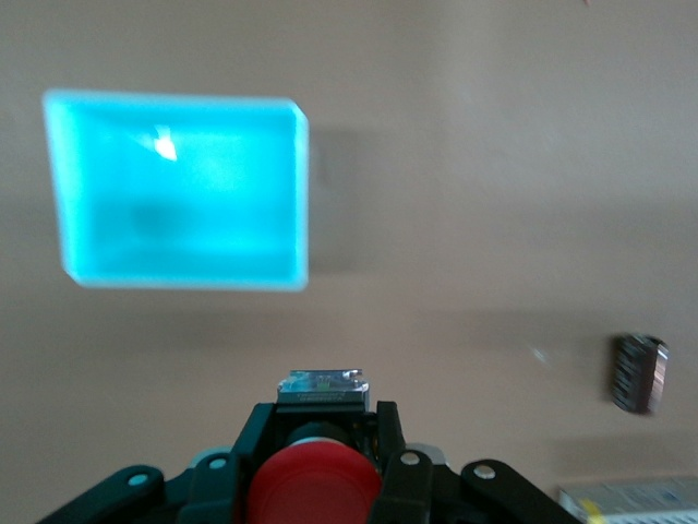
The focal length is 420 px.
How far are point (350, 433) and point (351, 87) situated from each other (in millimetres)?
248

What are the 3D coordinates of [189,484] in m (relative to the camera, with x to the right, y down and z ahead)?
(-0.045, 0.059, 0.115)

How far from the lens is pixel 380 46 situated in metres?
0.30

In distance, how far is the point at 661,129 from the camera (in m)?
0.32

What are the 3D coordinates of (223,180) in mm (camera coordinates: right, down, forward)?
(-96, -64, 314)

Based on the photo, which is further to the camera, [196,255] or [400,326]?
[400,326]

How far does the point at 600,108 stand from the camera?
315 mm

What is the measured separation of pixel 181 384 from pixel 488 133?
1.031ft

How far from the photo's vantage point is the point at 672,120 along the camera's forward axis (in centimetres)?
31.8

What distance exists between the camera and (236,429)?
0.36 m

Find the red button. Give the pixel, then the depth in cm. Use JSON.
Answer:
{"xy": [316, 481], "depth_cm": 10.7}

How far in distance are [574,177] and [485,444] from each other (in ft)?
0.78

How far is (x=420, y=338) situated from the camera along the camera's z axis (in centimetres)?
34.8

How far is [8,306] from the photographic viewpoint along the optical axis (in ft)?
1.08

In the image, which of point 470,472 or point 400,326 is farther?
point 400,326

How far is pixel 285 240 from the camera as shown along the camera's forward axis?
1.067 ft

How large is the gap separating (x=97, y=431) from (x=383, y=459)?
1.091 feet
